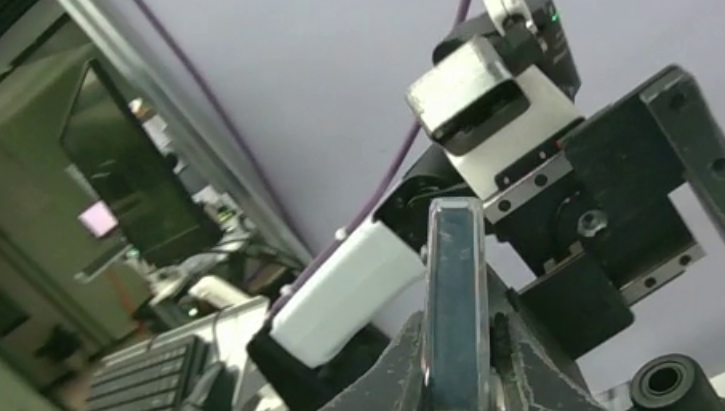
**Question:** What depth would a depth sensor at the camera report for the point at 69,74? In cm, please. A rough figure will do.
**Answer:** 517

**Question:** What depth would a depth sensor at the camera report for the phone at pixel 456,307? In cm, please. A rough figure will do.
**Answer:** 12

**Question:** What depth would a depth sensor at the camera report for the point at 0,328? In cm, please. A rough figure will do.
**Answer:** 565

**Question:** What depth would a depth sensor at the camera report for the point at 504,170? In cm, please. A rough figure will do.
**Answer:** 31

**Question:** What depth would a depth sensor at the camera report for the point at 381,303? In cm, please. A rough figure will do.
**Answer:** 52

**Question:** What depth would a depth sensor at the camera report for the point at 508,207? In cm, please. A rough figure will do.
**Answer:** 31

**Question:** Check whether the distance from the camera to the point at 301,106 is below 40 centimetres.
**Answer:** No

